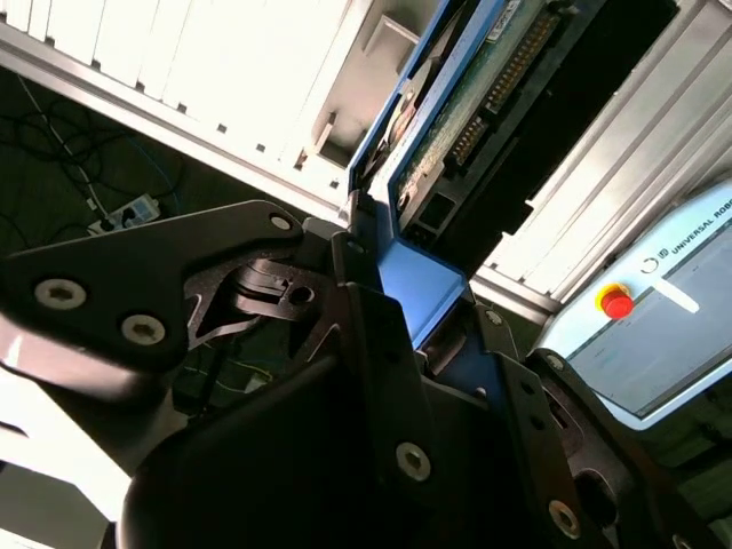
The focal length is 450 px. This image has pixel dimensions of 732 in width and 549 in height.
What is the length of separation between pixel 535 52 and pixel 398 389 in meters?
0.09

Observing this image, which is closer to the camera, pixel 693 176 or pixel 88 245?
pixel 88 245

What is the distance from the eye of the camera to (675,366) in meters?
0.54

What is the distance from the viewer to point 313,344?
0.10 meters

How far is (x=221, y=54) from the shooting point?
399 millimetres

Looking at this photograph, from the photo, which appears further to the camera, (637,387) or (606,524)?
(637,387)

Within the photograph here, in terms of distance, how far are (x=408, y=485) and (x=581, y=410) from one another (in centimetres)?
6.5

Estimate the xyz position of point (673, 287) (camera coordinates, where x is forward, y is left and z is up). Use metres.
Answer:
(0.481, -0.331, -0.017)

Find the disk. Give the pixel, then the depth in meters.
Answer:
(463,98), 0.131 meters

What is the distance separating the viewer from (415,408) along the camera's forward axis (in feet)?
0.25

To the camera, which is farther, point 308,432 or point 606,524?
point 606,524

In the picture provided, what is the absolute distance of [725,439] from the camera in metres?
1.88

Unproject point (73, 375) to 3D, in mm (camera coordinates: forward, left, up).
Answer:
(64, 41, -15)

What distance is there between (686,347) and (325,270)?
57.1 centimetres

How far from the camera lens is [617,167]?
1.480ft

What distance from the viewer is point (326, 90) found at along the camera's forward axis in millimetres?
414

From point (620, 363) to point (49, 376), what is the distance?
596mm

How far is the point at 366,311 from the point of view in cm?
9.0
